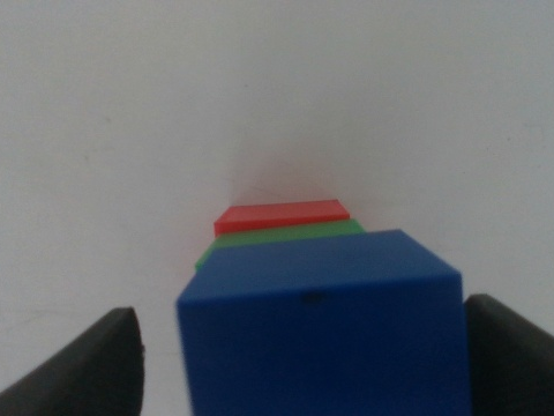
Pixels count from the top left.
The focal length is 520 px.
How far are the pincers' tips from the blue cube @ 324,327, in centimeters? 1.4 centimeters
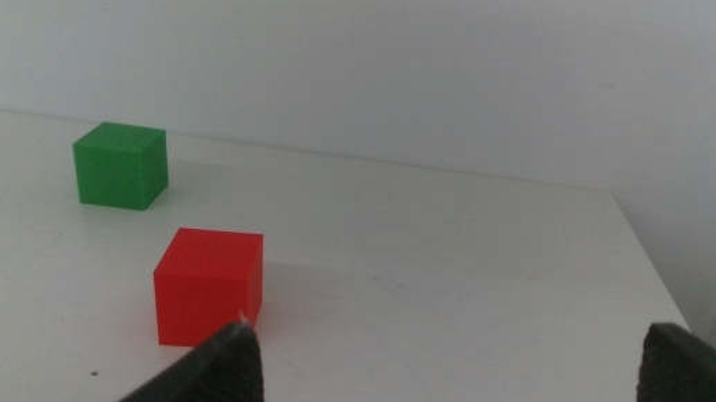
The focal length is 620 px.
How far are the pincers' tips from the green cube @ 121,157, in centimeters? 43.7 centimeters
